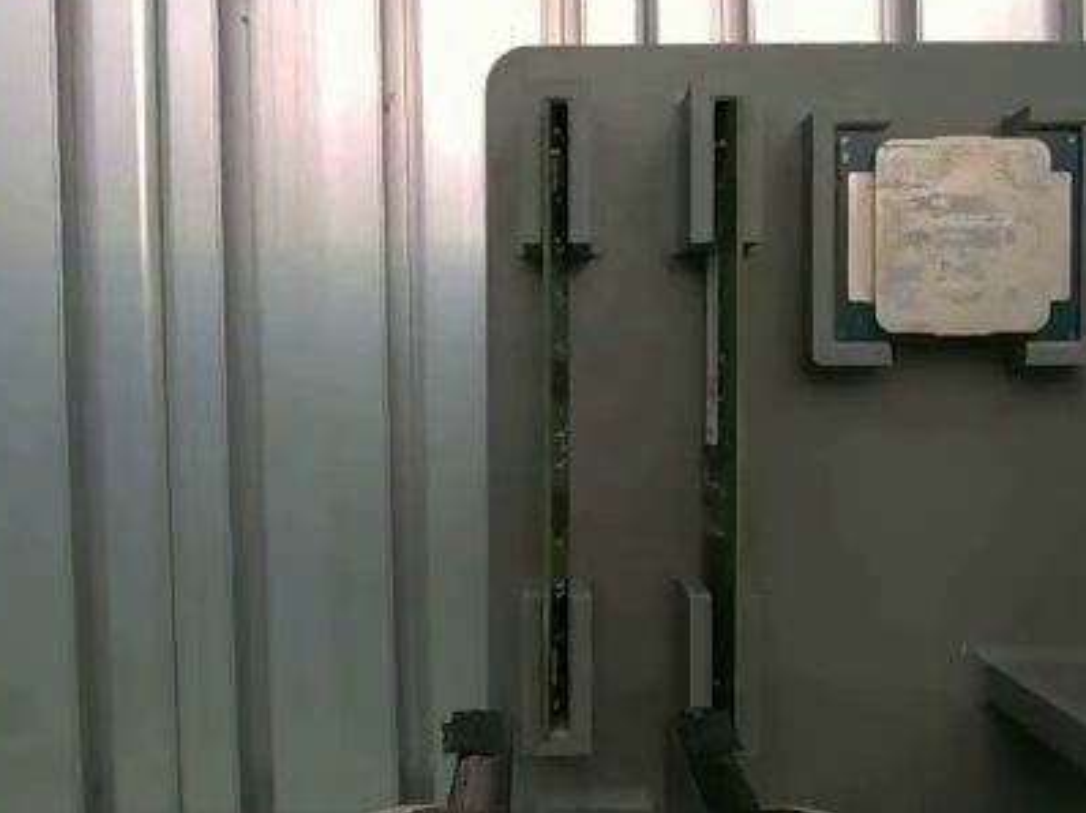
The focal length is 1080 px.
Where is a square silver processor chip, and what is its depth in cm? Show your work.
Position in the image: (959, 222)
Endpoints: (849, 235), (1070, 235)
Span in pixels = 1070 - 849 = 221 px
Real span ~ 4.8 cm
Depth = focal length * real span / span in pixels = 1080 * 4.8 / 221 = 23.5 cm
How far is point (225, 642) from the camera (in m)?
0.264
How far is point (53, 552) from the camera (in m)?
0.264
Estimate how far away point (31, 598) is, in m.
0.264
